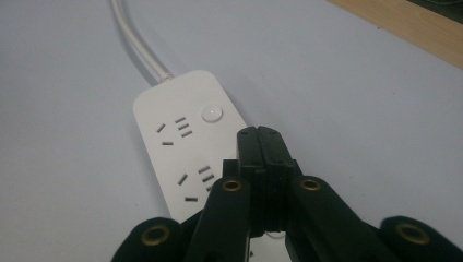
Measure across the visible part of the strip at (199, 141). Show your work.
Actual size: about 6.7 cm
Opposite edges: (151, 159), (246, 124)
Size in pixels = sqrt((246 - 151)^2 + (159 - 124)^2) = 101 px
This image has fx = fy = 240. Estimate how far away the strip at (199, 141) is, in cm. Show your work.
Distance = focal length * actual size / size in pixels = 240 * 6.7 / 101 = 15.9 cm
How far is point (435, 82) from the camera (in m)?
0.212
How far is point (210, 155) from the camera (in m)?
0.153
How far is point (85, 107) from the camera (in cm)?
21.8
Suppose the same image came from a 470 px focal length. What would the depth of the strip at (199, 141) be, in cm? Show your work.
Distance = focal length * actual size / size in pixels = 470 * 6.7 / 101 = 31.2 cm
